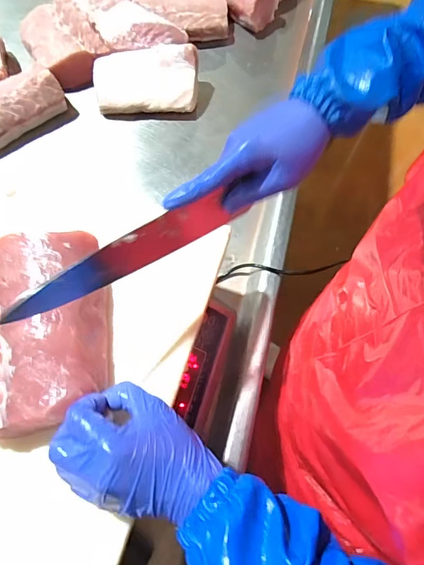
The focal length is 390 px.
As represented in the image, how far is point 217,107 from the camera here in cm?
70.5

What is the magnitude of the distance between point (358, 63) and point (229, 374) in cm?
39.9

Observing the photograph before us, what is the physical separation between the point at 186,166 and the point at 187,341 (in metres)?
0.353

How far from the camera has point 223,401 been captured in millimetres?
539

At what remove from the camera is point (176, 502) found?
33.0cm

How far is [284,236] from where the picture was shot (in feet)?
1.893

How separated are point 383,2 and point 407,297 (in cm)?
247.0

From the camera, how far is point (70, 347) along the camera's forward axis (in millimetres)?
367

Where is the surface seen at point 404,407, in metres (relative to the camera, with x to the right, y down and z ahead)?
(0.101, 0.064, 0.218)

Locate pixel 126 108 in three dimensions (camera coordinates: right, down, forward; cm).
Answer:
(-15.4, -31.7, 67.0)

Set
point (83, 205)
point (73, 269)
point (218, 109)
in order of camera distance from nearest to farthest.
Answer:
point (73, 269), point (83, 205), point (218, 109)

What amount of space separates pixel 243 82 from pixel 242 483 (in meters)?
0.685

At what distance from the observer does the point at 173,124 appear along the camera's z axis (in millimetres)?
694

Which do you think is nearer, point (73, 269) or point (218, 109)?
point (73, 269)

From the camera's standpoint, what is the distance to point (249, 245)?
59.6 cm

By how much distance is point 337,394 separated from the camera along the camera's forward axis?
29.1 cm

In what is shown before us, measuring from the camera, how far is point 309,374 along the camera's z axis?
359 mm

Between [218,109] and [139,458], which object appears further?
[218,109]

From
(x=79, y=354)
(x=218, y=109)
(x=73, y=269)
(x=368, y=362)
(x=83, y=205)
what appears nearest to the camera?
(x=368, y=362)

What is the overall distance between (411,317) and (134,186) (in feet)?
1.688

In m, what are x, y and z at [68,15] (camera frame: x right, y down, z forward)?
(-0.279, -0.523, 0.703)

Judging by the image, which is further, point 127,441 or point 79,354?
point 79,354

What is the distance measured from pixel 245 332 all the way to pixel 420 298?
0.354 meters
